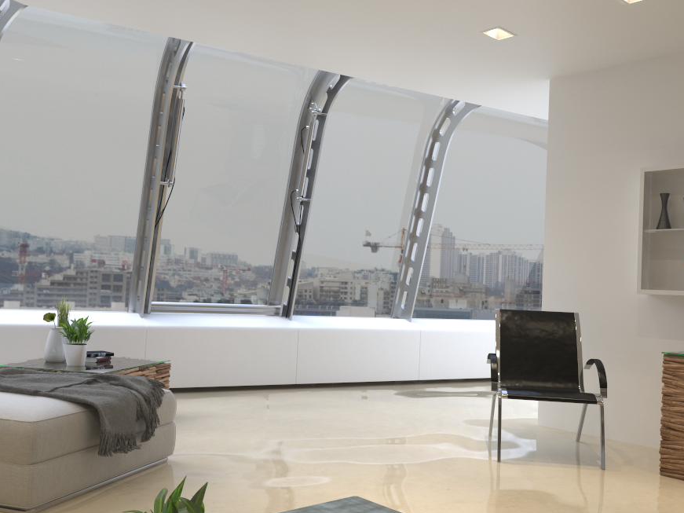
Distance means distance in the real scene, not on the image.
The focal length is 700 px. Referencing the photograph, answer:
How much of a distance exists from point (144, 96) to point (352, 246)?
2.75 metres

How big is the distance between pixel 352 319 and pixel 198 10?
4.00m

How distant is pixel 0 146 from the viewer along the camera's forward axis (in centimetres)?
603

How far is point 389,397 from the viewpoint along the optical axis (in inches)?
270

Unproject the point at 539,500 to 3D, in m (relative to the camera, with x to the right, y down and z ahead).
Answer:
(1.03, 1.27, 3.59)

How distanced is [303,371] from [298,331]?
0.42 meters

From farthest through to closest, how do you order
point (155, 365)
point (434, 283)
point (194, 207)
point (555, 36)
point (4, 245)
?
point (434, 283), point (194, 207), point (4, 245), point (155, 365), point (555, 36)

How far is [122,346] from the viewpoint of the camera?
6366 millimetres

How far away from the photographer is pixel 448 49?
207 inches

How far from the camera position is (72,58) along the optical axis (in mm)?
6047

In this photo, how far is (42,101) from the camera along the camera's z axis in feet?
20.0

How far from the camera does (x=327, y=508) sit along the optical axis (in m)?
3.29

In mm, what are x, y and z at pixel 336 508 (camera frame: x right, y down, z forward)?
(-26, 1196, 3295)

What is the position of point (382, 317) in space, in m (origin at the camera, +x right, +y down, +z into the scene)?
(0.49, 0.73, 8.31)

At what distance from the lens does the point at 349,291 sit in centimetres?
801

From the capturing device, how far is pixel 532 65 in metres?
5.53

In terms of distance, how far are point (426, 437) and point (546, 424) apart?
4.07 feet

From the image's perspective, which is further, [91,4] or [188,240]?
[188,240]

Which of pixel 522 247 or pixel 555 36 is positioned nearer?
pixel 555 36

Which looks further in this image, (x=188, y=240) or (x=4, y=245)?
(x=188, y=240)

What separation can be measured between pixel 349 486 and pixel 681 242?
9.46 feet

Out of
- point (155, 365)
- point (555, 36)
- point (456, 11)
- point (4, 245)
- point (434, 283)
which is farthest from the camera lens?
point (434, 283)

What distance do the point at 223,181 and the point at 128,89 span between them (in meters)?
1.24
